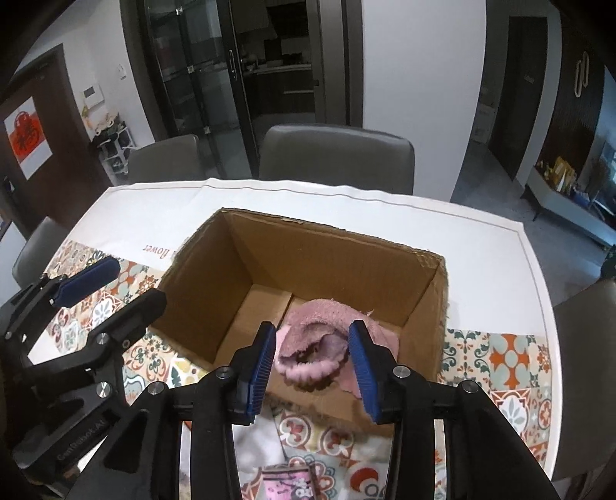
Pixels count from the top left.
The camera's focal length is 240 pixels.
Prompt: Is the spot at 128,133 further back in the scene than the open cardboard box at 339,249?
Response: yes

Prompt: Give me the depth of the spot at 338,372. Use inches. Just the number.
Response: 9.8

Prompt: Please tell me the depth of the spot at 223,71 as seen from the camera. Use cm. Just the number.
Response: 101.5

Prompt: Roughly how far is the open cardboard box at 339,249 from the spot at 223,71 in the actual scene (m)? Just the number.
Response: 1.525

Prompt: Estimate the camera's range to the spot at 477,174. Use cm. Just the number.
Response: 180.2

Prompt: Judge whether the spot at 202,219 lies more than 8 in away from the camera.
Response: yes

